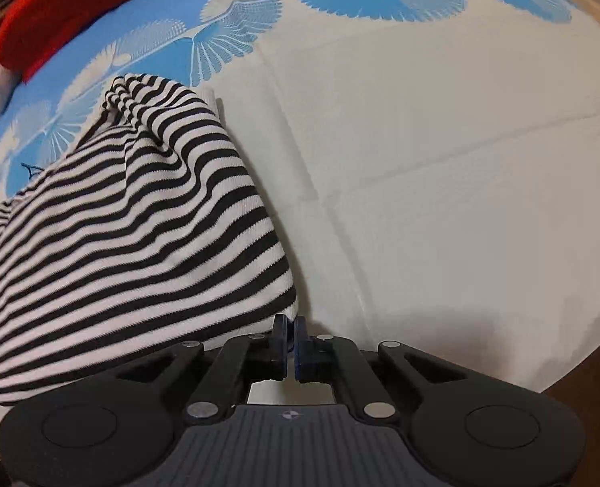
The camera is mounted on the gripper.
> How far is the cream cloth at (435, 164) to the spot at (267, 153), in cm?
13 cm
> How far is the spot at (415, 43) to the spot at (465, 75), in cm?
7 cm
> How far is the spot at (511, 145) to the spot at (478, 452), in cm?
25 cm
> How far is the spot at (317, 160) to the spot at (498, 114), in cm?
17 cm
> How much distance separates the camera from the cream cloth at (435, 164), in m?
0.20 m
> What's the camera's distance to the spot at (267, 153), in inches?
9 in
